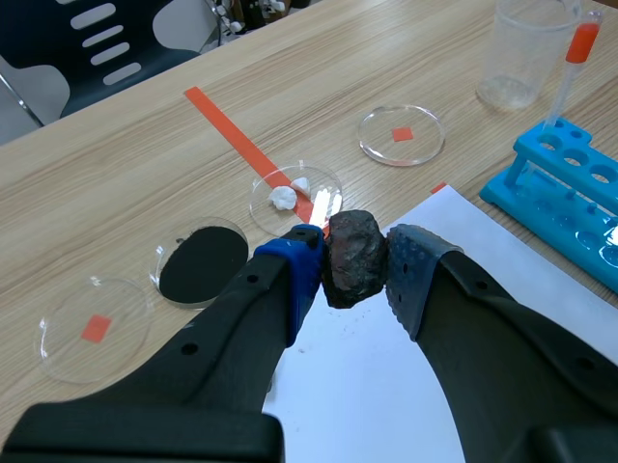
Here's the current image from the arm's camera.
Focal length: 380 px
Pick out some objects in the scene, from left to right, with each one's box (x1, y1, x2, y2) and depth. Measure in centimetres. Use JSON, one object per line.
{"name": "black chair", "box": [0, 0, 199, 118], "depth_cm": 78.2}
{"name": "clear petri dish", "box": [37, 277, 152, 384], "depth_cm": 30.7}
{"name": "orange tape strip", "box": [81, 314, 112, 343], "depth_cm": 30.7}
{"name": "clear petri dish", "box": [149, 217, 249, 310], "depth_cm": 33.1}
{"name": "orange tape strip", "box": [185, 87, 313, 223], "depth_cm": 40.8}
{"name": "clear petri dish", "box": [249, 161, 344, 236], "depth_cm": 36.6}
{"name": "white paper sheet", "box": [264, 187, 618, 463], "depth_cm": 26.8}
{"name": "white cotton ball", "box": [268, 186, 296, 210], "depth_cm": 35.3}
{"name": "white cotton ball", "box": [291, 177, 311, 198], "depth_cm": 36.2}
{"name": "clear petri dish", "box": [358, 105, 445, 167], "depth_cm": 40.4}
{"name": "orange tape strip", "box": [392, 127, 413, 142], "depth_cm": 40.6}
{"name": "clear plastic cup", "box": [477, 0, 581, 109], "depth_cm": 35.2}
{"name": "blue test tube rack", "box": [480, 119, 618, 292], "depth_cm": 33.6}
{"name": "test tube", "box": [543, 11, 603, 131], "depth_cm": 23.5}
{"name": "orange tape strip", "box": [566, 23, 600, 64], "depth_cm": 23.6}

